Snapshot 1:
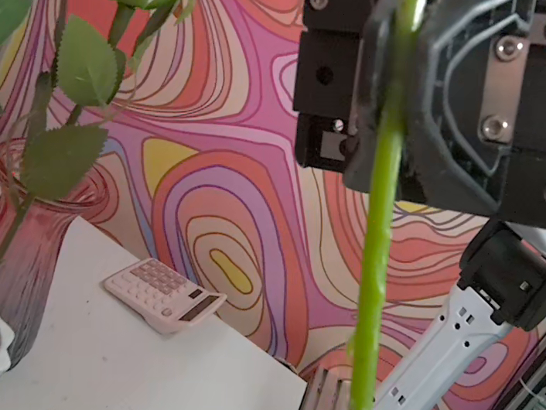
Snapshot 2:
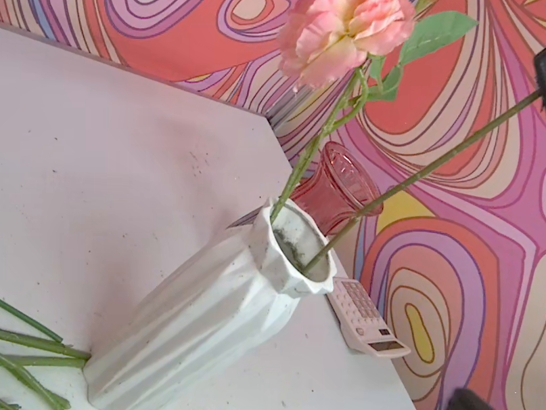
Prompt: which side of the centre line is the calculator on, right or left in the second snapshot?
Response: right

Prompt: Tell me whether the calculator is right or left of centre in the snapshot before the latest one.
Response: left

